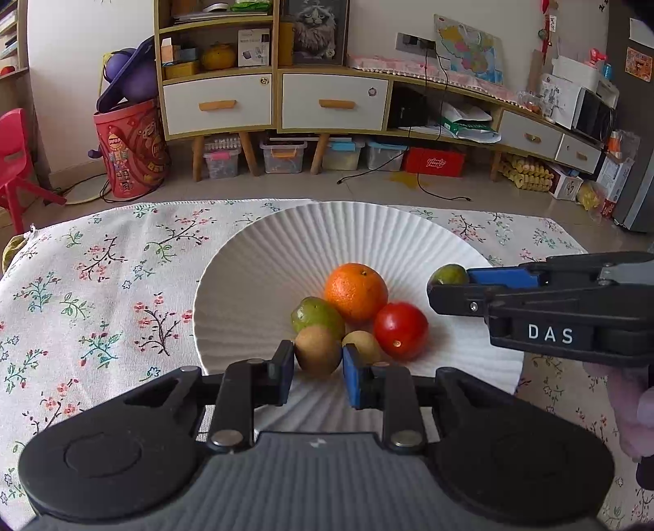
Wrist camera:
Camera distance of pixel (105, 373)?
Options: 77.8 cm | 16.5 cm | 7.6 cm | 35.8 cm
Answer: 16.5 cm
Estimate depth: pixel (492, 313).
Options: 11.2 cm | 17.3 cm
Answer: 11.2 cm
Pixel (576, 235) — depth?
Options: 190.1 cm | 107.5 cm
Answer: 107.5 cm
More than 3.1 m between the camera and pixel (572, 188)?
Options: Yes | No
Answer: No
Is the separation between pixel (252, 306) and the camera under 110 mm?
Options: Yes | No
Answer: No
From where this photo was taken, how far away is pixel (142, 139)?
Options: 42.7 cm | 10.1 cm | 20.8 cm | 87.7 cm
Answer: 87.7 cm
